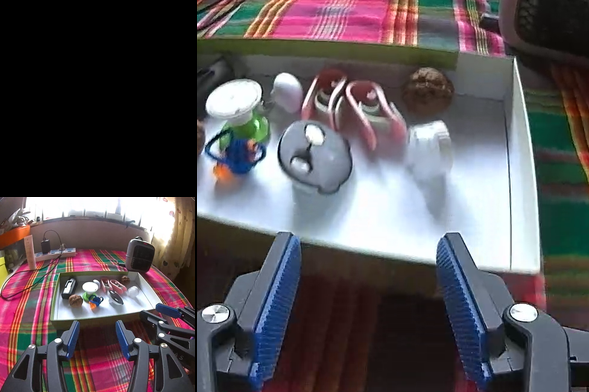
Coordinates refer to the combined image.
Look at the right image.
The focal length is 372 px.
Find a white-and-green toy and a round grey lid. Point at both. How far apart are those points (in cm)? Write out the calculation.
White-and-green toy: pixel (238, 113), depth ≈ 19.7 cm
Round grey lid: pixel (315, 155), depth ≈ 19.2 cm
Gap across the image ≈ 5.0 cm
Depth gap = 19.7 − 19.2 = 0.5 cm
Straight-line distance = √(gap across the image² + depth gap²) = √(5.0² + 0.5²) = 5.0 cm
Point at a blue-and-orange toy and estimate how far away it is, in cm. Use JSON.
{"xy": [236, 158], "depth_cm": 19.5}
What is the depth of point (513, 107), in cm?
20.8
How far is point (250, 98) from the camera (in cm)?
20.5
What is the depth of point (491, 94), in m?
0.239
